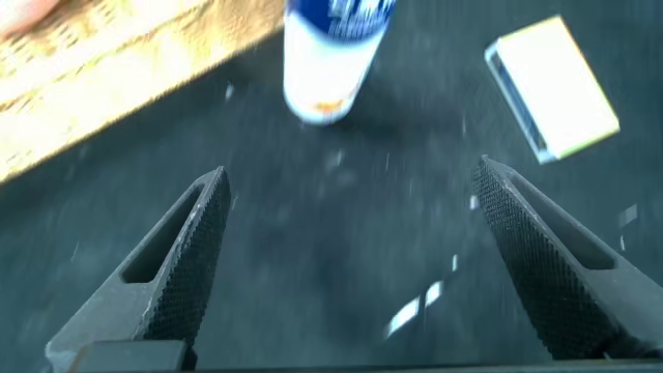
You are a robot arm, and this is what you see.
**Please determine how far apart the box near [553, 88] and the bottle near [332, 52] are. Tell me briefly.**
The distance is about 7.8 inches.

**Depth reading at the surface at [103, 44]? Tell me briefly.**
I'd say 6.6 inches.

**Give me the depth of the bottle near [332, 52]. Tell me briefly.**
The bottle near [332, 52] sits about 6.0 inches away.

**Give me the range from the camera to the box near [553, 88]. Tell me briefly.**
It's 9.9 inches away.

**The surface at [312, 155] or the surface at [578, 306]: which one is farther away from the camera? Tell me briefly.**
That would be the surface at [312, 155].

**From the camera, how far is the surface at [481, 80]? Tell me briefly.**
It's roughly 10.4 inches from the lens.

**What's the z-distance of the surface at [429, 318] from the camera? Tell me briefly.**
I'd estimate 8.9 inches.

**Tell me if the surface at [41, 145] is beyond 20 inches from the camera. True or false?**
False

